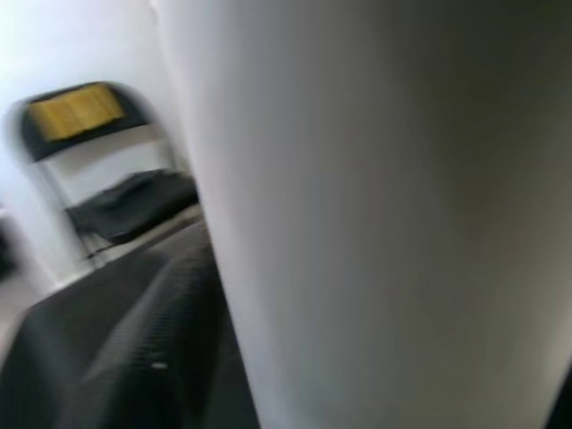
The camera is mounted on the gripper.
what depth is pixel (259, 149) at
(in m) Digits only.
0.082
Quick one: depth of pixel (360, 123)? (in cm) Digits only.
6.5
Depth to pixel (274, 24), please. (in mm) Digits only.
76
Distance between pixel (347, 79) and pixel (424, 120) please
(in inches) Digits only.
0.6
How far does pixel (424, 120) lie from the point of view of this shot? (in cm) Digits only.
6.1
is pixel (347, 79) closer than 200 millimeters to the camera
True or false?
True.
